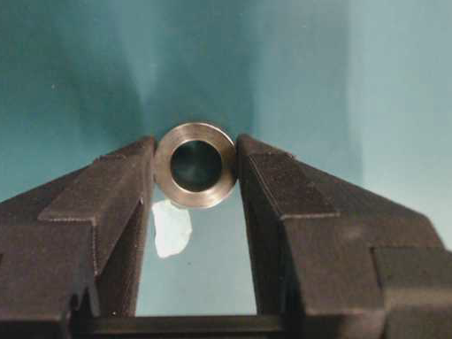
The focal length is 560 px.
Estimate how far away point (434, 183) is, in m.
0.17
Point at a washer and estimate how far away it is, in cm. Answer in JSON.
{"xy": [195, 165], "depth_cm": 17.6}
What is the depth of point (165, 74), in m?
0.16
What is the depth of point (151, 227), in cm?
16.9
